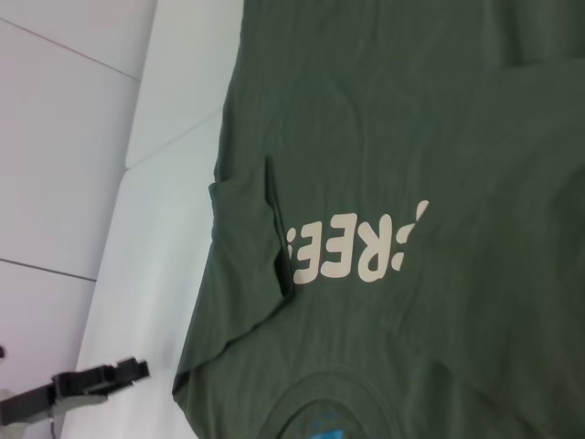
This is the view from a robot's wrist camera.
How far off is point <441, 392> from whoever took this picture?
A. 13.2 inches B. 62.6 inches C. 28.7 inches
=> A
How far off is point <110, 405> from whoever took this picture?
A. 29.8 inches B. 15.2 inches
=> A
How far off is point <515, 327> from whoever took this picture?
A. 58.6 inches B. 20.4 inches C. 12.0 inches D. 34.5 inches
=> C
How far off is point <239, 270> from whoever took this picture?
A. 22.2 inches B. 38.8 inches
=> A
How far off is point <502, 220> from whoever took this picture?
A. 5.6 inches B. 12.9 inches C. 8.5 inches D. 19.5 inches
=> B
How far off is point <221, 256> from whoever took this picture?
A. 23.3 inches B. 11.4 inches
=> A
